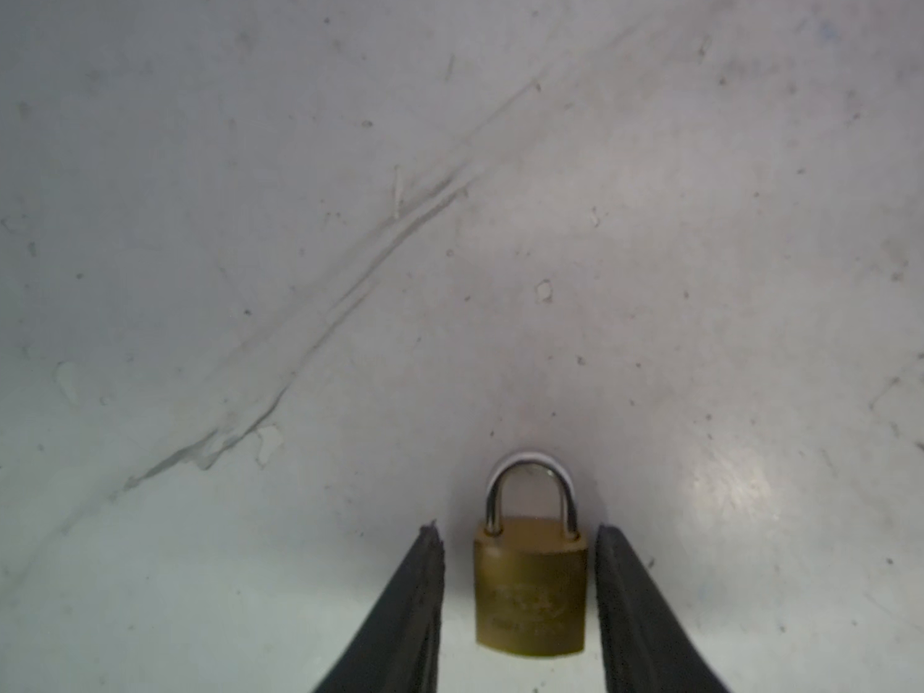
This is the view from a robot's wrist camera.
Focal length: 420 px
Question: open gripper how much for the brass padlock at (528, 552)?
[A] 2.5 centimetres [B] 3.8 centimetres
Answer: [A]

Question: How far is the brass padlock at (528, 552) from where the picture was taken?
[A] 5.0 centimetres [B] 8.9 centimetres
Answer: [B]

